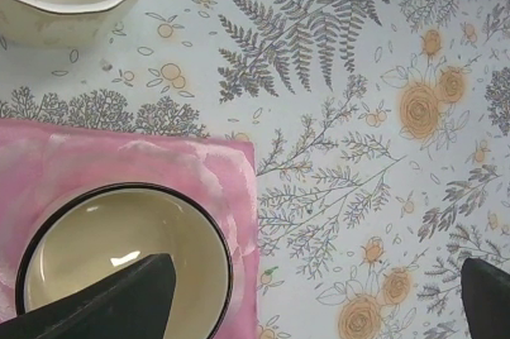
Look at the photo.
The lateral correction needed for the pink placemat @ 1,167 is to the left.
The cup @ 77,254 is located 0.18 m from the end effector's fingertips.
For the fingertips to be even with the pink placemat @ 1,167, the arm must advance 0.09 m.
